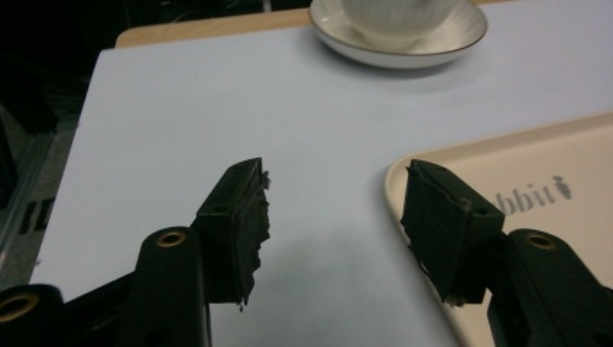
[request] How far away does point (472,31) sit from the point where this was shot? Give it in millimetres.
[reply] 319 millimetres
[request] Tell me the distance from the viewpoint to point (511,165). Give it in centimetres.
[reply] 22 centimetres
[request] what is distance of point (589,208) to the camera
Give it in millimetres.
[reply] 201 millimetres
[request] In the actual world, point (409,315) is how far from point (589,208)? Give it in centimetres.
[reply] 14 centimetres
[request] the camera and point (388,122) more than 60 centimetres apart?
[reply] No
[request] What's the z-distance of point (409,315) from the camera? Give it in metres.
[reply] 0.16 metres
